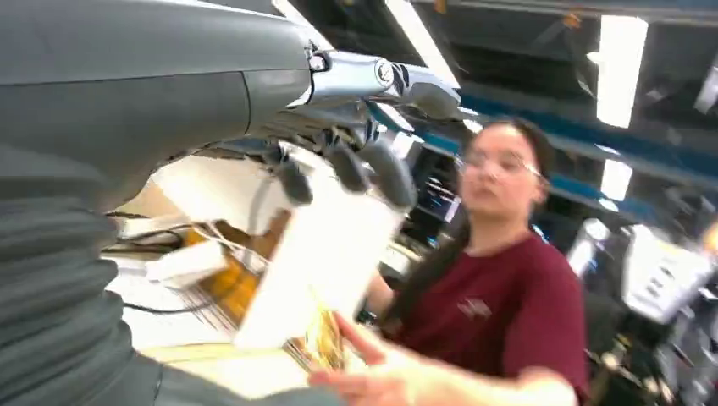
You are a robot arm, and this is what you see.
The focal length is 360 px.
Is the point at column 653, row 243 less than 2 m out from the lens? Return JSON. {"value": true}
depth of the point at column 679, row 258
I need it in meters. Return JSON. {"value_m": 1.35}
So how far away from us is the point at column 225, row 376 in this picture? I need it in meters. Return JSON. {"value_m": 0.35}
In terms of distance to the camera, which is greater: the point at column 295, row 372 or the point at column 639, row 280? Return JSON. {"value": "point at column 639, row 280"}
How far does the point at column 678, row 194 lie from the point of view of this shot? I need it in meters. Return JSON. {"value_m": 1.48}
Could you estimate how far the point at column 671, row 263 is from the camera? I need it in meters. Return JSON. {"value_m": 1.36}
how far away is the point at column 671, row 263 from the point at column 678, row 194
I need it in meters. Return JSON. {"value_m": 0.32}
